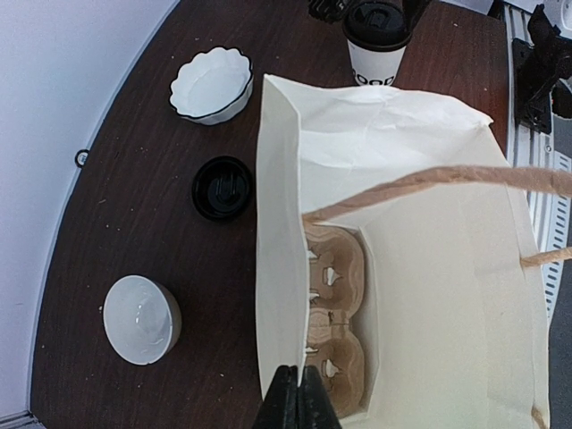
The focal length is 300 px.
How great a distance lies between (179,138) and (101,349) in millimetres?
374

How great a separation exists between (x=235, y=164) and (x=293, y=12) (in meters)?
0.33

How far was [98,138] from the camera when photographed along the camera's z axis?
19.19 inches

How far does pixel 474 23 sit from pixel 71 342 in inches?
37.19

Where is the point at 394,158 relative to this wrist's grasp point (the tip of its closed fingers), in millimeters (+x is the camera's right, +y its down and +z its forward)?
(61, -93, 84)

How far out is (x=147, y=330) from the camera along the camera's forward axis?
0.38 metres

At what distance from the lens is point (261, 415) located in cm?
6.4

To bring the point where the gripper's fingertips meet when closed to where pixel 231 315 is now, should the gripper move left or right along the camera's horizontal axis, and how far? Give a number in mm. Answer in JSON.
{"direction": "left", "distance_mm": 83}

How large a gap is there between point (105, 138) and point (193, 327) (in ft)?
1.28

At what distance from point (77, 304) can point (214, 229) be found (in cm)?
30.7

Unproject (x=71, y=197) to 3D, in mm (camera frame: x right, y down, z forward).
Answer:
(-430, -51, 473)

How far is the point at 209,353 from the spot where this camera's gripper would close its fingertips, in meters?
0.33

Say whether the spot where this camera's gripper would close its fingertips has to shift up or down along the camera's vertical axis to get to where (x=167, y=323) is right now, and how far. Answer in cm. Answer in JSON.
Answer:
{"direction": "down", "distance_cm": 8.4}

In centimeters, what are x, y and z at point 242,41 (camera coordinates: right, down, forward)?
(-9.2, -32.7, 47.0)

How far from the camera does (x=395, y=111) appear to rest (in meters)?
0.13

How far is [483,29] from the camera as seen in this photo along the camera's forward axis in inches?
15.79

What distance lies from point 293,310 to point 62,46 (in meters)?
0.60

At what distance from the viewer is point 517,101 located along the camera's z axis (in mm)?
362

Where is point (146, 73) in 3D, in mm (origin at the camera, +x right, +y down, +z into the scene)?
(-293, -297, 498)

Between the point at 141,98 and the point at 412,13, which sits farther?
the point at 141,98

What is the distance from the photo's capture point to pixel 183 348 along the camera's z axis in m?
0.38

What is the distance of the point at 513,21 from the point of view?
394mm

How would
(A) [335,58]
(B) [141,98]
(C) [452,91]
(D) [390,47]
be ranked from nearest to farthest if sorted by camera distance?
(D) [390,47]
(C) [452,91]
(A) [335,58]
(B) [141,98]

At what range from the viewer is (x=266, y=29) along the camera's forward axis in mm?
467

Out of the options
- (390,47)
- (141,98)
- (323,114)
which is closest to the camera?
(323,114)

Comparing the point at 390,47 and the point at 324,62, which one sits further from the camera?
the point at 324,62

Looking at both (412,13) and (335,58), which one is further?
(335,58)
